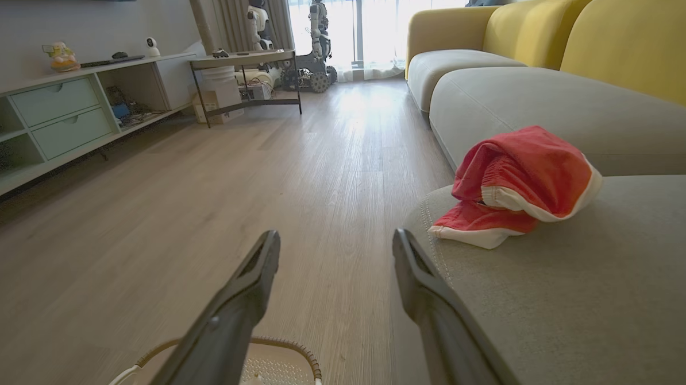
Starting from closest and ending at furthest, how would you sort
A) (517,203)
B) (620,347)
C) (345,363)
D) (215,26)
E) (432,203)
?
(620,347) → (517,203) → (432,203) → (345,363) → (215,26)

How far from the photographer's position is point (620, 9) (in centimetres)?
105.1

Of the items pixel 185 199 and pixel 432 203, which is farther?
pixel 185 199

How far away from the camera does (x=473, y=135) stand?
2.910 feet

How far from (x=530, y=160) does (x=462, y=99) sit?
90.8 cm

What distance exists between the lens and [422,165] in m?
1.34

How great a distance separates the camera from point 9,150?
1.20 m

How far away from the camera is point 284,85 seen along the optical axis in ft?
11.24

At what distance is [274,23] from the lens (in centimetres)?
333.3

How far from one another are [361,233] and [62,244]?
109.0 cm

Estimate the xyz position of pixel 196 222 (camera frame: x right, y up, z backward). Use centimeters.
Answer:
(-54.6, -11.5, -104.5)

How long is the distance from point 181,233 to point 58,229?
56.7 centimetres

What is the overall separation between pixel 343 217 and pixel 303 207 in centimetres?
17.4

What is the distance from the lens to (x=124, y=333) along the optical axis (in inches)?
25.68

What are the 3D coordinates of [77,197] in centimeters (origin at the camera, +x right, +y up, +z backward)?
(-127.9, -2.5, -130.6)

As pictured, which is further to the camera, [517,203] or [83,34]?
[83,34]

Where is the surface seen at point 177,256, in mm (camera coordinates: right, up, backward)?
(-525, -205, -883)

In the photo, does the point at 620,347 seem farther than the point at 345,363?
No

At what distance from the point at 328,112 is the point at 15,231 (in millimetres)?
1933

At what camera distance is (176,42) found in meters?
2.52

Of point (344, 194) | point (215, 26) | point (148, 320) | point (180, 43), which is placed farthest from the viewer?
point (215, 26)

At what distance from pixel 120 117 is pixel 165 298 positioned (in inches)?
62.69

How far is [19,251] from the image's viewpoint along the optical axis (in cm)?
96.7
